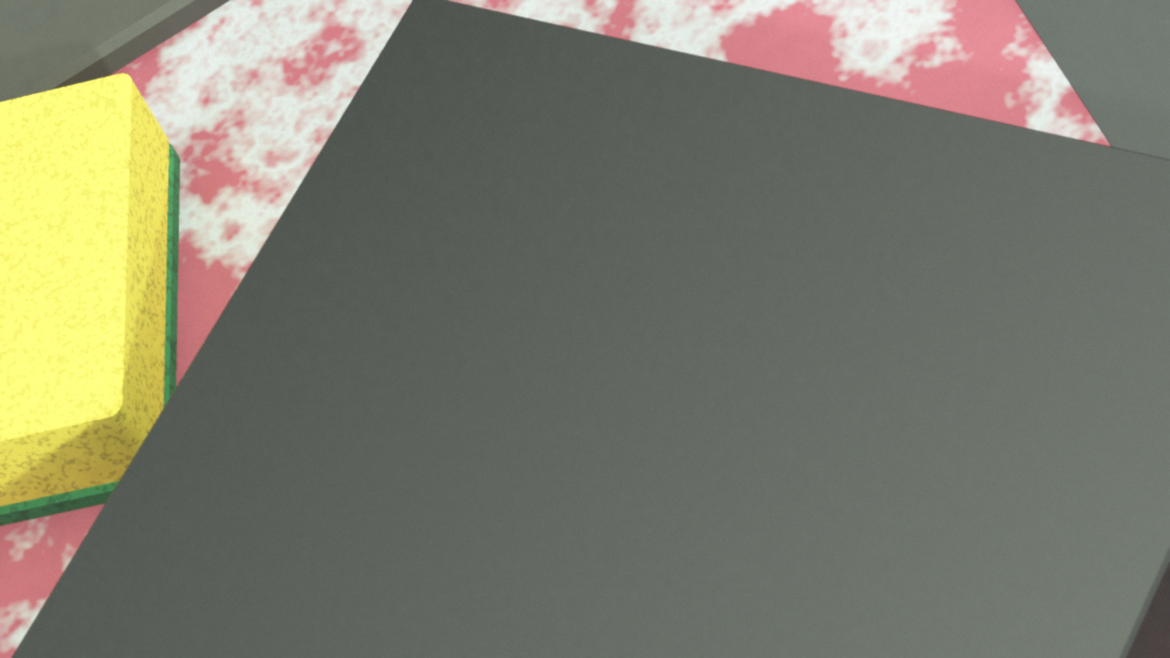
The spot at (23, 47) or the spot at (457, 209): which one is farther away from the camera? the spot at (23, 47)
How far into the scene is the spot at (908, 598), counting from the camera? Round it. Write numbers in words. sixty-two centimetres
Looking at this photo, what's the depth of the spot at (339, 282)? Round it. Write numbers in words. seventy centimetres
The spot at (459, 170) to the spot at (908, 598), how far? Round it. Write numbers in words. fourteen centimetres
